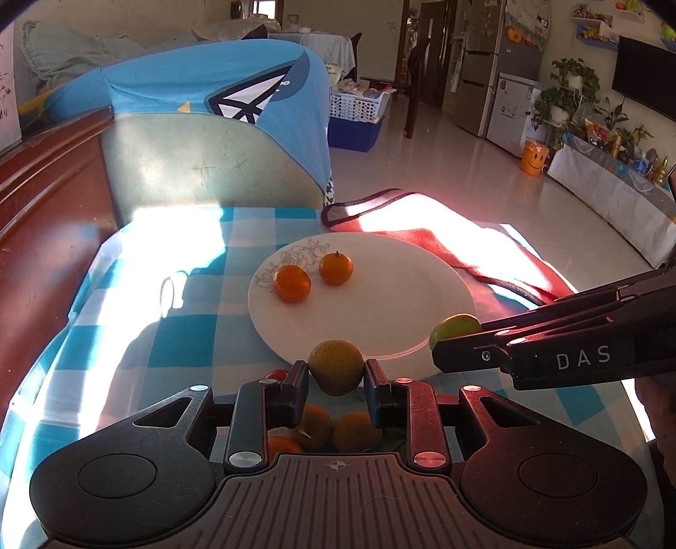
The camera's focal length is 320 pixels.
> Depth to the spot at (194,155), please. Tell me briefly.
The estimated depth of the spot at (194,155) from the camera is 35.3 centimetres.
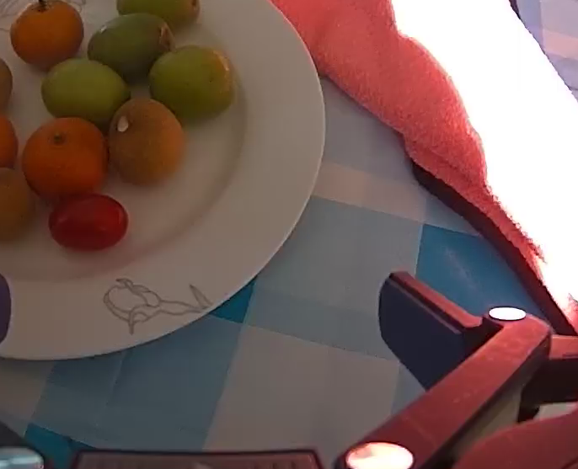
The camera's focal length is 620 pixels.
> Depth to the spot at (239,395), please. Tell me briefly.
The estimated depth of the spot at (239,395) from the camera is 20.4 centimetres.
